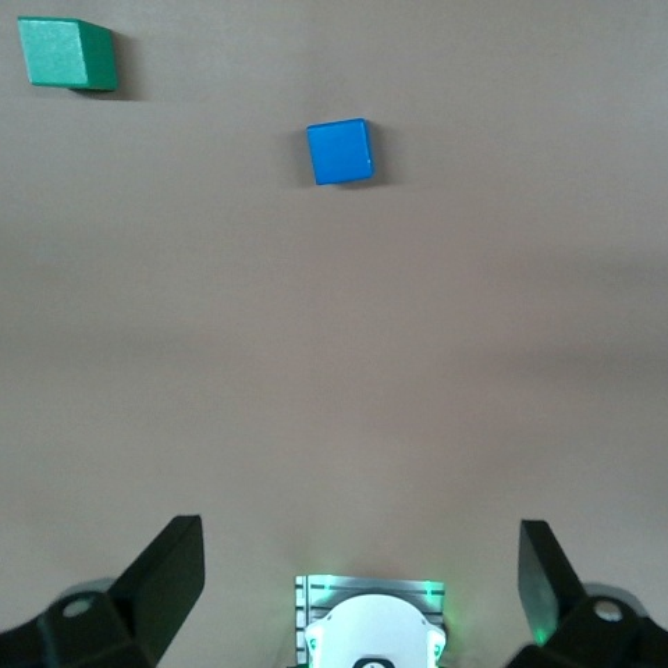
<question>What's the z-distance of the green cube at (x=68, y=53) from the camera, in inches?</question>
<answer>Depth: 17.0in.</answer>
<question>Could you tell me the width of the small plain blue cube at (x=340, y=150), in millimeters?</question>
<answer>I'd estimate 54mm.</answer>
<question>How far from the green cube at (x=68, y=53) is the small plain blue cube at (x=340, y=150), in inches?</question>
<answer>About 9.1in apart.</answer>
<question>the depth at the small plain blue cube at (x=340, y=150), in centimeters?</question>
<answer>46.2cm from the camera.</answer>
